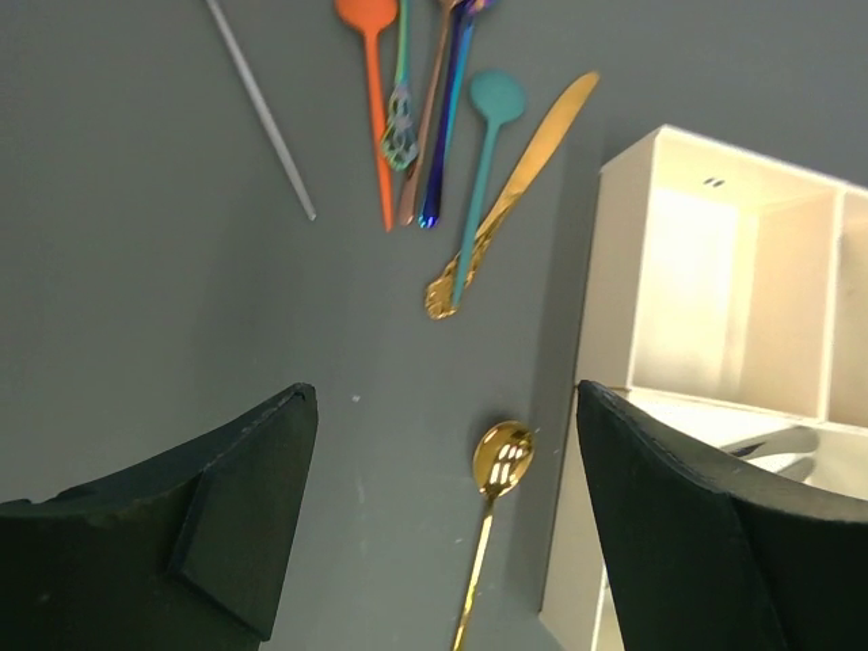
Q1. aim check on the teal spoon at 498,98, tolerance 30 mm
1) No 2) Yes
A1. 1

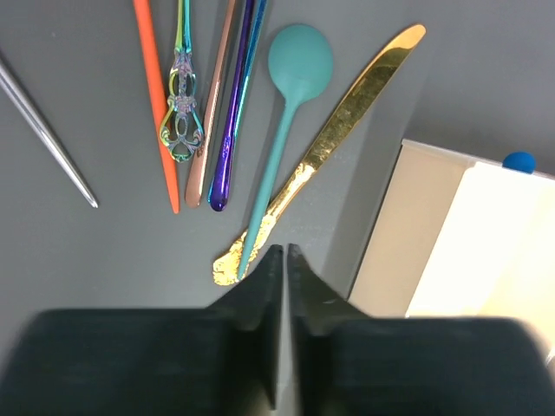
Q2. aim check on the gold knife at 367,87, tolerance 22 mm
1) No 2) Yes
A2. 1

